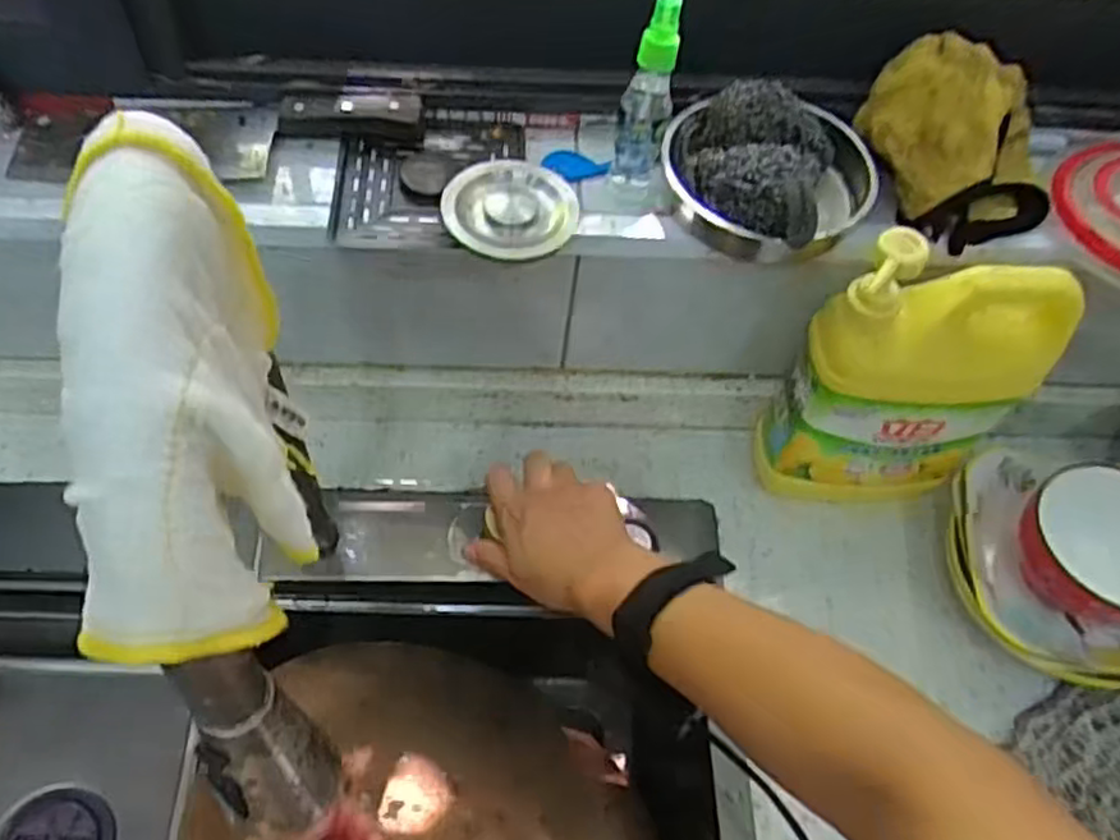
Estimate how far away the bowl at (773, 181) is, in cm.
54.2
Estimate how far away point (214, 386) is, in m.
0.244
